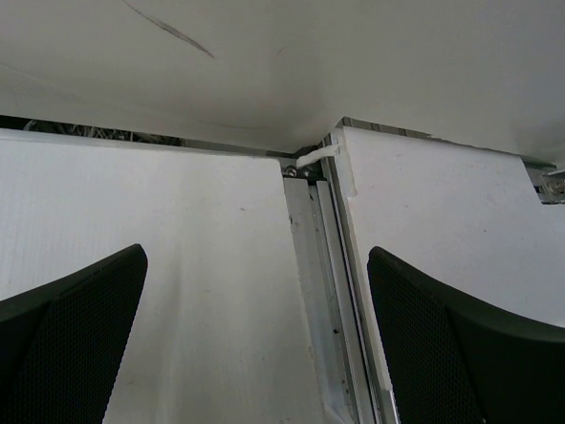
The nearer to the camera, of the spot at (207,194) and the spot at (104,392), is the spot at (104,392).
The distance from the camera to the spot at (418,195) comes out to 313 mm.
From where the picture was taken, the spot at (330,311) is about 253 mm away.
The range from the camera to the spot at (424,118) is 312 mm.
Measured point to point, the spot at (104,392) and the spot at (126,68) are 185 mm apart.
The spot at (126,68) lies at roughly 223 mm from the camera.
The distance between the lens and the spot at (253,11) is 201 mm.
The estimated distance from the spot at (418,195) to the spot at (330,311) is 129 mm.
